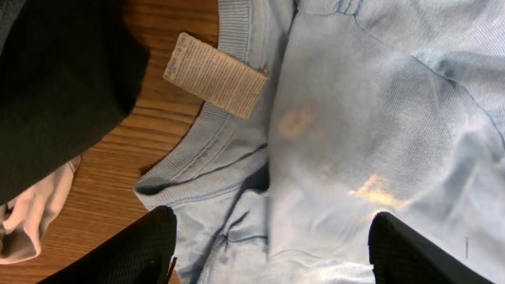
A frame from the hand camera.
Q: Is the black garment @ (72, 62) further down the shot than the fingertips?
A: No.
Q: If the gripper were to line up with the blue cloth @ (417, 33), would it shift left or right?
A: Right.
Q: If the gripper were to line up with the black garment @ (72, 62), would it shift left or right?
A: Left.
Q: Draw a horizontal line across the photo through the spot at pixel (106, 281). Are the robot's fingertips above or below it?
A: Above.
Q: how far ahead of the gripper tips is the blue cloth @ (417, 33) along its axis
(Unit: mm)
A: 74 millimetres.
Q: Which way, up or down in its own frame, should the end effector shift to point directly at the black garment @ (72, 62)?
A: Up.
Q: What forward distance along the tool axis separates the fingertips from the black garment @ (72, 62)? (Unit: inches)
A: 1.9 inches.
